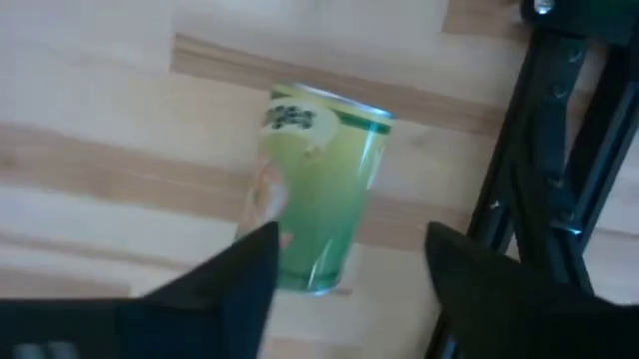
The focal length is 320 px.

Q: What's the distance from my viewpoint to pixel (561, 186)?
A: 16.5 cm
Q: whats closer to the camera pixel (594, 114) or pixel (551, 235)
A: pixel (551, 235)
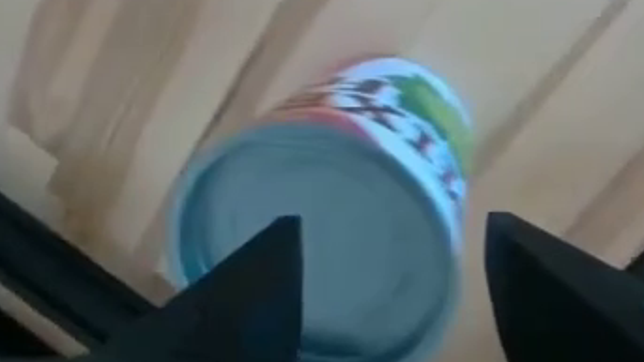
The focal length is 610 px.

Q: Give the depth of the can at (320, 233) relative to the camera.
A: 13.0 cm
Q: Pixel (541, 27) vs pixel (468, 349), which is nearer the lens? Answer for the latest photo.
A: pixel (541, 27)
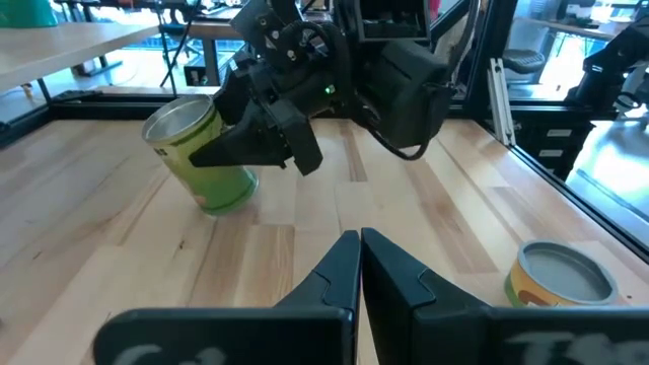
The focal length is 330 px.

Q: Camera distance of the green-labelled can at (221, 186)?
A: 29.7 cm
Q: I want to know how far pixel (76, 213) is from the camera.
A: 32.8 cm
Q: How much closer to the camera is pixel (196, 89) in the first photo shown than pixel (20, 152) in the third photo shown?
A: 23.8 cm
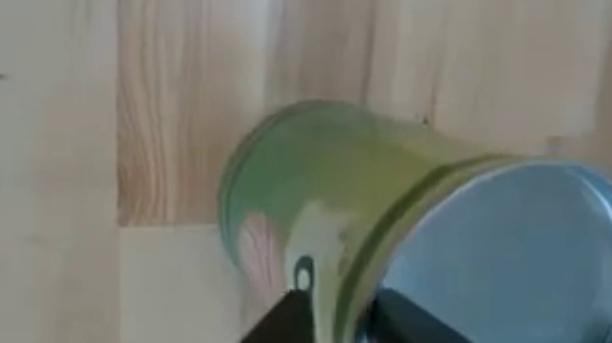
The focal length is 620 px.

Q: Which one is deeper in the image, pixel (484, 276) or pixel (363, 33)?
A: pixel (363, 33)
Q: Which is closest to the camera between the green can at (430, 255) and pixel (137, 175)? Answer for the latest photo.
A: the green can at (430, 255)
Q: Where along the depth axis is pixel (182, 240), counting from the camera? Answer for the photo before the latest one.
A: 30.1 cm
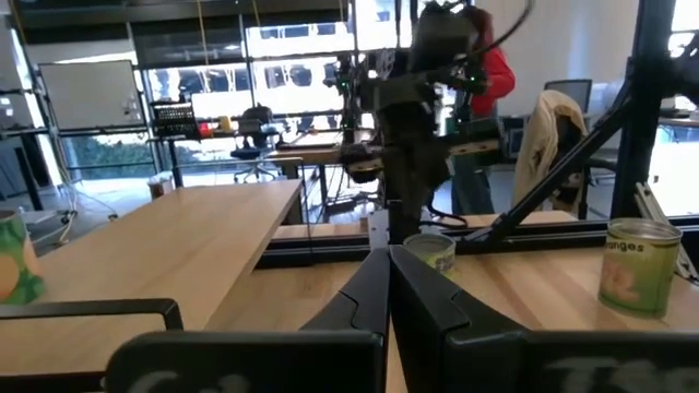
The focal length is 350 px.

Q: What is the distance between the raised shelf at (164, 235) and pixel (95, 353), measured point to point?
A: 17.7 cm
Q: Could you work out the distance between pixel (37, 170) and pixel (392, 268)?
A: 466.2 cm
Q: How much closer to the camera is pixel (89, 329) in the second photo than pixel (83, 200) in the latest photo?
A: 337.0 cm
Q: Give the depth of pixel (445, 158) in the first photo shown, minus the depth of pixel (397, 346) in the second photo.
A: 6.6 cm
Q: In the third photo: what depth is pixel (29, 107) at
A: 50.8 cm
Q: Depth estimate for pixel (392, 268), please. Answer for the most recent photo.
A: 8.9 cm
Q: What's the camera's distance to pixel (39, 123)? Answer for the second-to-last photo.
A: 15.7 cm
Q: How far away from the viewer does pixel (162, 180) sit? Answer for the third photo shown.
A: 38.6 cm
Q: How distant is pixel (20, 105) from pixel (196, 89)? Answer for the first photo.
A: 11.3 cm
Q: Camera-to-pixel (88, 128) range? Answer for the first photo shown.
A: 20.0 cm
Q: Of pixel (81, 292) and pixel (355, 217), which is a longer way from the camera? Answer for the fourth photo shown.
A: pixel (81, 292)
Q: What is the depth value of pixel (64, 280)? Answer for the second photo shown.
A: 24.0 cm
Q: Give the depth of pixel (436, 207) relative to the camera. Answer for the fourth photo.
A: 9.8 cm
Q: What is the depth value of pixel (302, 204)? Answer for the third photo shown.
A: 35.6 cm
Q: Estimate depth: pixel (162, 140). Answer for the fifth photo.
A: 358.0 cm
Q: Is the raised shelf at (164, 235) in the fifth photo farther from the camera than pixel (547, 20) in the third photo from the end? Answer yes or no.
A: no
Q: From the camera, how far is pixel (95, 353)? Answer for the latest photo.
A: 18.0 cm
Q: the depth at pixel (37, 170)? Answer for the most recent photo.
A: 350.0 cm
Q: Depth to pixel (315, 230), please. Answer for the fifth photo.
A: 69.2 cm
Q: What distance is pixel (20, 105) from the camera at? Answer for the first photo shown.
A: 19.8 cm
